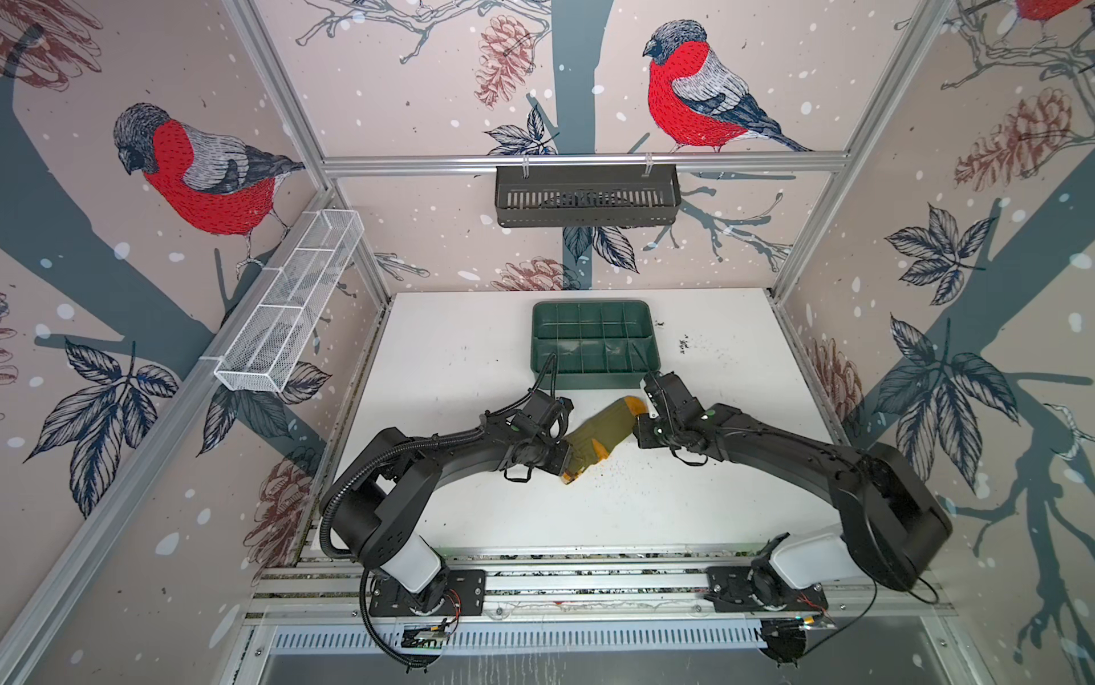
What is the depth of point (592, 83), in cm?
85.0
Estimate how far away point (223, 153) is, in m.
0.704
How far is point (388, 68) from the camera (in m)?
0.830
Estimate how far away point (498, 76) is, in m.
0.838
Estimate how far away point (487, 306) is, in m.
1.242
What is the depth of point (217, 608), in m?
0.679
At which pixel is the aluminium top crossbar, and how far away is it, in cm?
(333, 165), 93.8 cm
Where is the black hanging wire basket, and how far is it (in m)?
(527, 196), 0.952 m
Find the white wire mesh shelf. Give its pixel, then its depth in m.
(284, 299), 0.787 m
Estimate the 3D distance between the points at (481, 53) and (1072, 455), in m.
1.107
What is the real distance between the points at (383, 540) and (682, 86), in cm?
94.3
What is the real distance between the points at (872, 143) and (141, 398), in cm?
137.6
